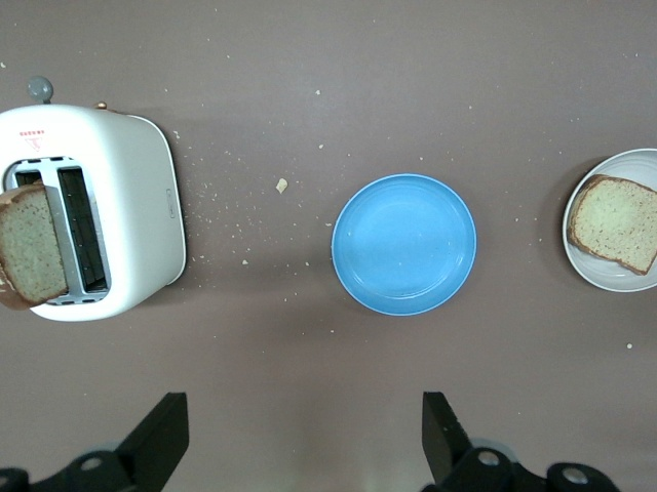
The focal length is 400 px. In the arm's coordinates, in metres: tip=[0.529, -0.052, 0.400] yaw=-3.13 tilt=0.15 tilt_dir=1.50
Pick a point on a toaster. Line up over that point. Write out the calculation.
Toaster: at (101, 161)
Where the gripper would land: (327, 226)
Error right in the image ~ -0.216 m
Error up in the image ~ 0.099 m
Image right, in the arm's axes = (cos(yaw), sin(yaw)) = (cos(-3.13), sin(-3.13)) = (-1.000, -0.012)
Image up, in the arm's axes = (-sin(yaw), cos(yaw)) = (0.012, -1.000)
Move = error right * image right + error up * image up = -0.216 * (-1.000, -0.012) + 0.099 * (0.012, -1.000) = (0.217, -0.096) m
Goal = tip + move = (0.529, -0.052) + (0.217, -0.096) = (0.746, -0.148) m
Length of the move = sqrt(0.217**2 + (-0.096)**2) = 0.237 m
Lined up before the move (within 0.02 m)? 0.237 >= 0.02, so no
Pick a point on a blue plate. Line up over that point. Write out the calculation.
Blue plate: at (404, 235)
Where the gripper would land: (327, 226)
Error right in the image ~ 0.109 m
Error up in the image ~ -0.014 m
Image right, in the arm's axes = (cos(yaw), sin(yaw)) = (cos(-3.13), sin(-3.13)) = (-1.000, -0.012)
Image up, in the arm's axes = (-sin(yaw), cos(yaw)) = (0.012, -1.000)
Move = error right * image right + error up * image up = 0.109 * (-1.000, -0.012) + (-0.014) * (0.012, -1.000) = (-0.109, 0.013) m
Goal = tip + move = (0.529, -0.052) + (-0.109, 0.013) = (0.420, -0.039) m
Length of the move = sqrt((-0.109)**2 + 0.013**2) = 0.110 m
Lined up before the move (within 0.02 m)? 0.110 >= 0.02, so no
